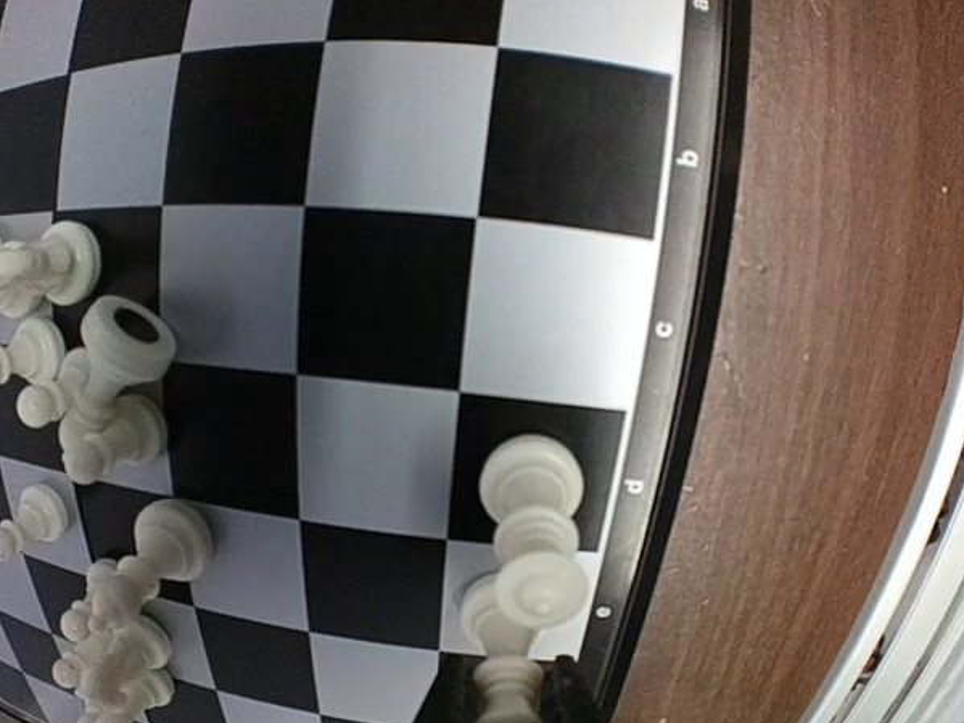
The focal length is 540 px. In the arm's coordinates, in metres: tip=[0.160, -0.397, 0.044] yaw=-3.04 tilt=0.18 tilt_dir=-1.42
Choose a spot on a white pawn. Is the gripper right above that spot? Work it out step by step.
White pawn: pixel (41, 519)
Spot straight below the gripper: (509, 680)
Gap right in the image ≈ -0.120 m
Gap up in the image ≈ 0.019 m
Image right, in the arm's axes = (cos(yaw), sin(yaw)) = (cos(-3.04), sin(-3.04)) = (-0.995, -0.101)
Image up, in the arm's axes = (-sin(yaw), cos(yaw)) = (0.101, -0.995)
Move = gap right × image right + gap up × image up = -0.120 × (-0.995, -0.101) + 0.019 × (0.101, -0.995) = (0.121, -0.007) m
Target = tip + move = (0.160, -0.397) + (0.121, -0.007) = (0.281, -0.404) m
Length of the move = √(0.121² + (-0.007)²) = 0.121 m
Lined up (within 0.02 m)? 0.121 ≥ 0.02, so no
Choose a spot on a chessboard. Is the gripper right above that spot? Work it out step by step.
Chessboard: pixel (383, 210)
Spot straight below the gripper: (509, 680)
Gap right in the image ≈ -0.024 m
Gap up in the image ≈ 0.084 m
Image right, in the arm's axes = (cos(yaw), sin(yaw)) = (cos(-3.04), sin(-3.04)) = (-0.995, -0.101)
Image up, in the arm's axes = (-sin(yaw), cos(yaw)) = (0.101, -0.995)
Move = gap right × image right + gap up × image up = -0.024 × (-0.995, -0.101) + 0.084 × (0.101, -0.995) = (0.032, -0.081) m
Target = tip + move = (0.160, -0.397) + (0.032, -0.081) = (0.192, -0.478) m
Length of the move = √(0.032² + (-0.081)²) = 0.087 m
Lined up (within 0.02 m)? 0.087 ≥ 0.02, so no
